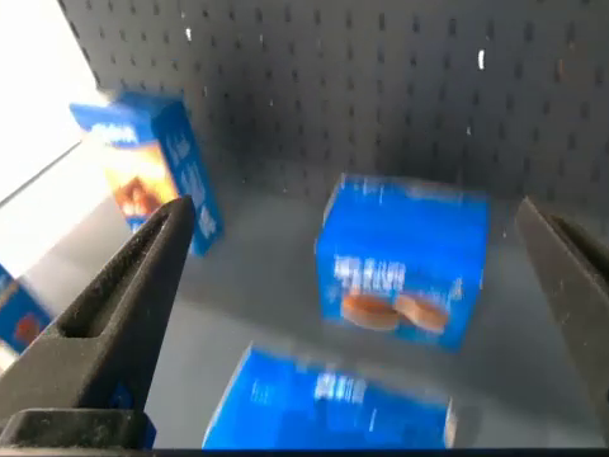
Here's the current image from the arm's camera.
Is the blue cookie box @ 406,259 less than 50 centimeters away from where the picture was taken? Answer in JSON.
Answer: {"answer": true}
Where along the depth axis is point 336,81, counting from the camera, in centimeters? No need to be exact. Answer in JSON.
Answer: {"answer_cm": 35}
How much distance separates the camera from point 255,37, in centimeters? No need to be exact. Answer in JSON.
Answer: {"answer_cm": 35}
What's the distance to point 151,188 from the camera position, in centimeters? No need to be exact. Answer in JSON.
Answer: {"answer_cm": 36}
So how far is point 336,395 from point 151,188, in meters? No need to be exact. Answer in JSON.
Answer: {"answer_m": 0.24}
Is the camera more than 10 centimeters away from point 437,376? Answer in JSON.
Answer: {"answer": true}
